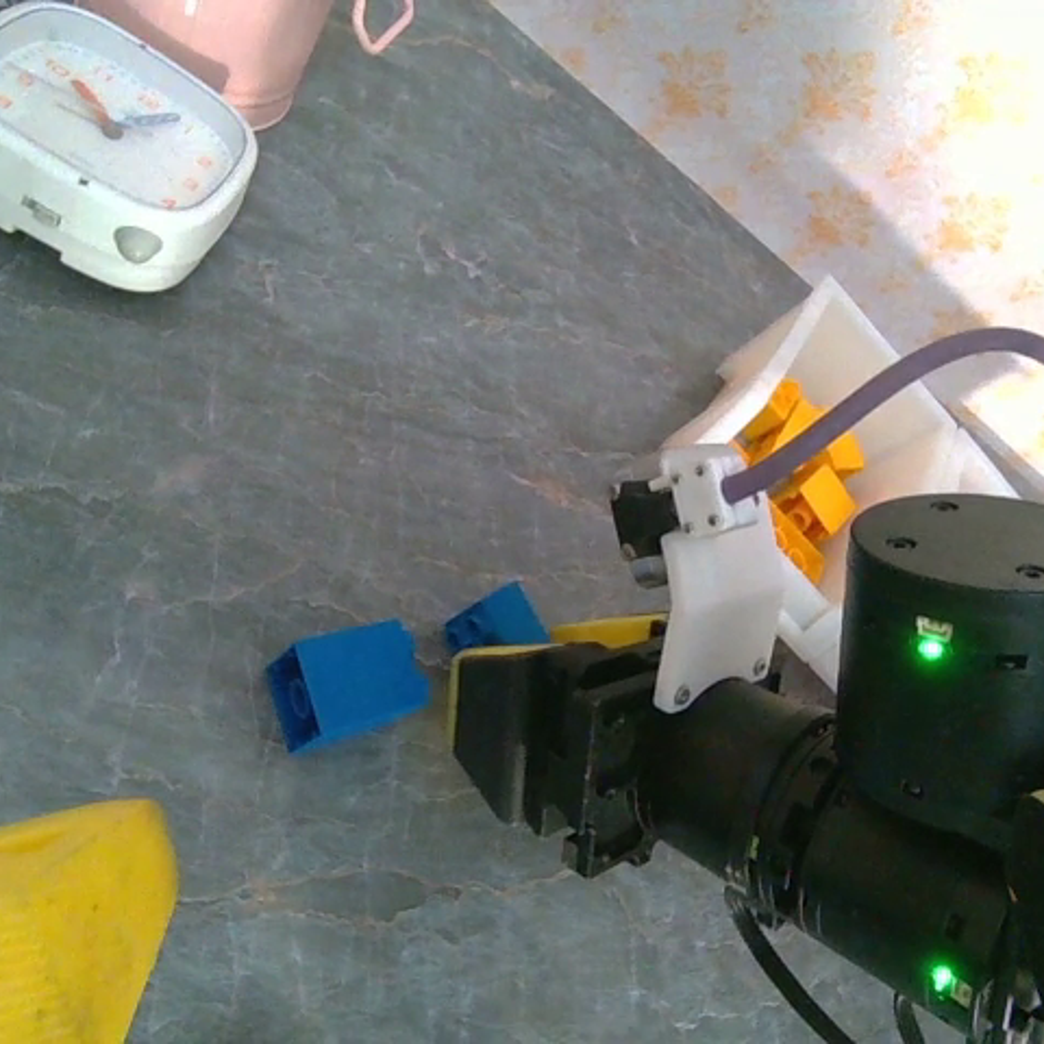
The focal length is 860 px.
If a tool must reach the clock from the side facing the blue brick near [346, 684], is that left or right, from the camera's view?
right
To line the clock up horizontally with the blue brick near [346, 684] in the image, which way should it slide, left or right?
right
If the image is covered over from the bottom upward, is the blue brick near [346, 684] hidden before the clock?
yes
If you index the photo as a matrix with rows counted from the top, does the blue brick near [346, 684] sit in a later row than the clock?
yes
